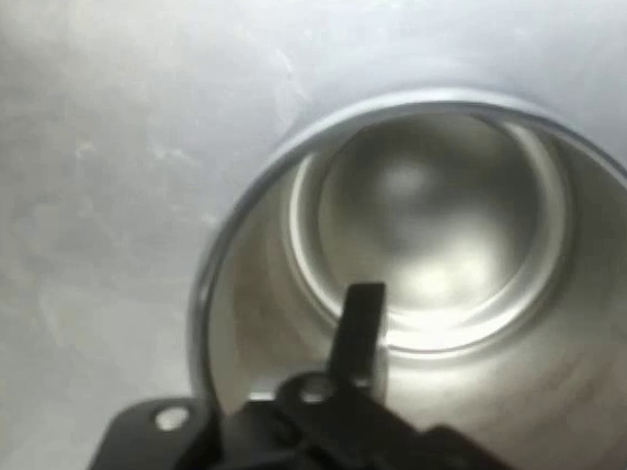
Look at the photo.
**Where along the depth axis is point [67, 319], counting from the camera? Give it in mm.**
249

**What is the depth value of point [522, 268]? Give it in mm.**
216

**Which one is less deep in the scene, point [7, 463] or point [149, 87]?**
point [149, 87]

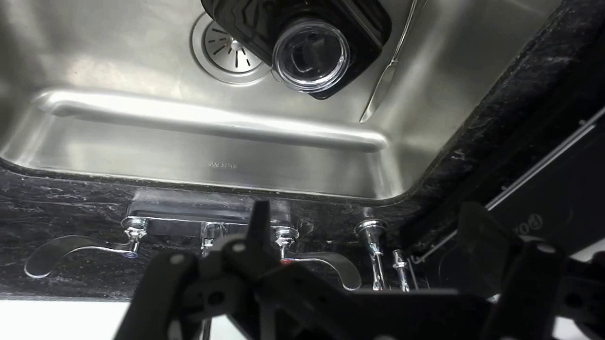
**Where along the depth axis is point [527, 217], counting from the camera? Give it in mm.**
347

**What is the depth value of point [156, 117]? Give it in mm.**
526

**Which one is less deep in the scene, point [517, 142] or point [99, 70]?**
point [517, 142]

